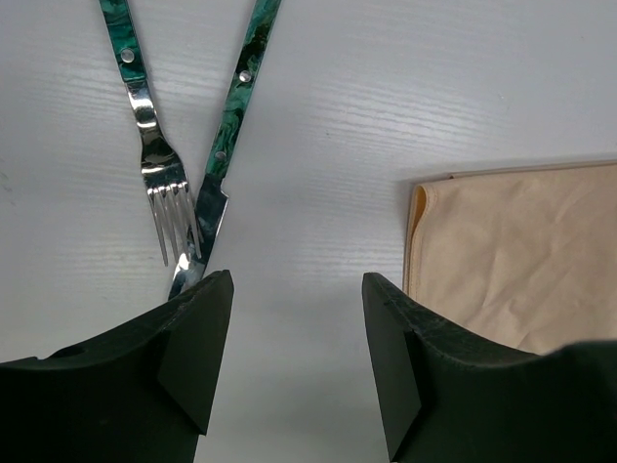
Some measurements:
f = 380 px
Operator: Which one is closer to the lens, point (544,394) or point (131,174), in this image?
(A) point (544,394) (B) point (131,174)
Robot: A
Operator: farther from camera: point (439,180) or point (200,321)?
(A) point (200,321) (B) point (439,180)
Robot: B
Operator: Calculate the distance from point (439,180) to point (200,321).
(A) 35.0 centimetres (B) 20.1 centimetres (C) 61.1 centimetres
Robot: B
Operator: Checking: how far is point (497,26) from my camera right now?
(A) 85.7 centimetres (B) 23.6 centimetres (C) 45.0 centimetres
Robot: B
Operator: distance camera point (115,221)
(A) 22.2 centimetres (B) 40.8 centimetres
Robot: A
Operator: Give me the range from the camera to point (130,266).
(A) 13.2 centimetres (B) 23.1 centimetres (C) 40.4 centimetres (D) 7.6 centimetres
Robot: B
